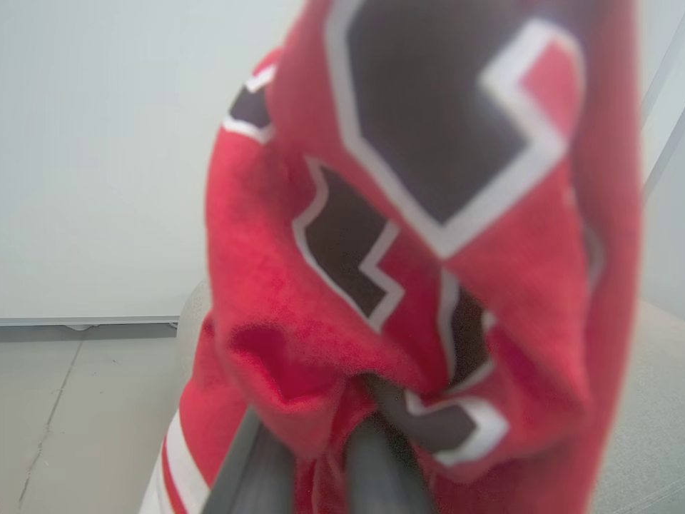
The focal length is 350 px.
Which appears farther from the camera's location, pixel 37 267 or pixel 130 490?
pixel 37 267

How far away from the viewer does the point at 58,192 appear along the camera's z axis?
61.4cm

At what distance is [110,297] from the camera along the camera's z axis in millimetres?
747

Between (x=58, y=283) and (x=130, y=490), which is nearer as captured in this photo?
(x=130, y=490)

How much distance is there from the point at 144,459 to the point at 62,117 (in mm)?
598

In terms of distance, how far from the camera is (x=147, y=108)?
2.034 ft

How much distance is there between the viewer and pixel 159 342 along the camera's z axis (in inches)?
32.02

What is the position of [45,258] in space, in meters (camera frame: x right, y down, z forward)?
(-0.593, 0.002, 0.653)

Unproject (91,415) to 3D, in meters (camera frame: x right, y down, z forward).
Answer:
(-0.454, 0.287, 0.599)

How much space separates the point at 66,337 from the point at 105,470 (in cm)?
38.3

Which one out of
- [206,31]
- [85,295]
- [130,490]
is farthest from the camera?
[85,295]

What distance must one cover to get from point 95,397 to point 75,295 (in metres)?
0.226

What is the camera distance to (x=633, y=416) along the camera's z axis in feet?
1.241

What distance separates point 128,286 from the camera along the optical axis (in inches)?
29.63

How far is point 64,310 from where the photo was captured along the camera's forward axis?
715 mm

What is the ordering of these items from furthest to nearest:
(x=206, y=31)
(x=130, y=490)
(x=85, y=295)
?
(x=85, y=295)
(x=206, y=31)
(x=130, y=490)

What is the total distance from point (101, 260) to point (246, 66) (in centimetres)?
49.6

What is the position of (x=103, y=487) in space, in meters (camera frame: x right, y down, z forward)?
(-0.359, 0.347, 0.496)

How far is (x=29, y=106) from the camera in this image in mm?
541

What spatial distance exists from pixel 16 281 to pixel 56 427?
305 millimetres

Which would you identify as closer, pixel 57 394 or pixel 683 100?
pixel 57 394

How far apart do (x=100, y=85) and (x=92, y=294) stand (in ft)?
1.407

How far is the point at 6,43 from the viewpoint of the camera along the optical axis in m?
0.493
